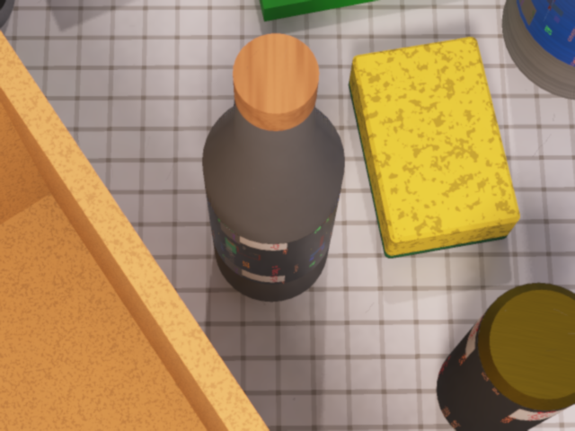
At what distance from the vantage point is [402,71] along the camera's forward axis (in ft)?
2.091

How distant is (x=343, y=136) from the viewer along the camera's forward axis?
2.181ft

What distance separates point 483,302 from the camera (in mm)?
640

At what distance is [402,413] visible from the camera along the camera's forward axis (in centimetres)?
62.3

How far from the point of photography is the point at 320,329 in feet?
2.081

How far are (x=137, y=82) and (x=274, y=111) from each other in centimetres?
26.5

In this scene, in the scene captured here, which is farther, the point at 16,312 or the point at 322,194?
the point at 16,312

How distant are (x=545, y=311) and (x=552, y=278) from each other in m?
0.146

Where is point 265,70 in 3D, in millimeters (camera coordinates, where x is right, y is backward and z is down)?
(-8, -425, -50)

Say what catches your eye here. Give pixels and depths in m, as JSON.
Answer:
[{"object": "can", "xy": [513, 363], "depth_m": 0.496}, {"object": "bottle", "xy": [273, 173], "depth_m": 0.476}]

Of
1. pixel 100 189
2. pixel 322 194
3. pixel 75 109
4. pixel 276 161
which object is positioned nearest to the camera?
pixel 100 189

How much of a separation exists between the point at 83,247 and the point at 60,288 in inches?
0.97

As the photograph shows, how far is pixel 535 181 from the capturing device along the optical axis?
660mm

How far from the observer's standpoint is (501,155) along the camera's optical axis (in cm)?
62.5

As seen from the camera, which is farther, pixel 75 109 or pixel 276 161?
pixel 75 109

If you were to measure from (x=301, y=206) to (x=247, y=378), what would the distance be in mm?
158

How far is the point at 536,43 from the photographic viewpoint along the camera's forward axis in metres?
0.640

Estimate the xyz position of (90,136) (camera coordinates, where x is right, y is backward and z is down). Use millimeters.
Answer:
(-106, -662, -42)
